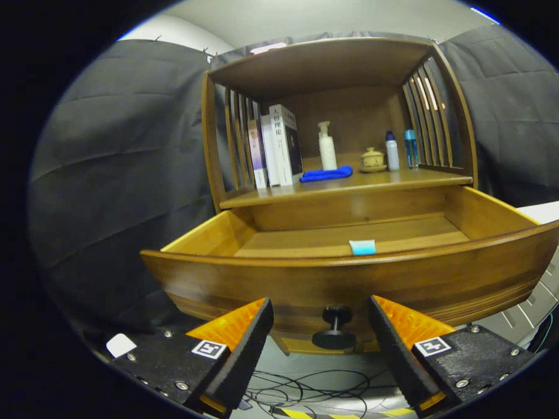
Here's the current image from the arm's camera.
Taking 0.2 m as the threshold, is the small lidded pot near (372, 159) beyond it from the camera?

Yes.

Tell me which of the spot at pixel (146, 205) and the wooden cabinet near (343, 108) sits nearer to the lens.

The wooden cabinet near (343, 108).

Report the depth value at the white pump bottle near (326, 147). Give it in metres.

0.559 m.

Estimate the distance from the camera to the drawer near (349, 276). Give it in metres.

0.127 m.

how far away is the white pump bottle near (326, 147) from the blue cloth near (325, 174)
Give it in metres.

0.100 m.

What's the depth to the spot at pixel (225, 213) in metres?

0.430 m.

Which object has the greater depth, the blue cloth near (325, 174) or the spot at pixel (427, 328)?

The blue cloth near (325, 174).

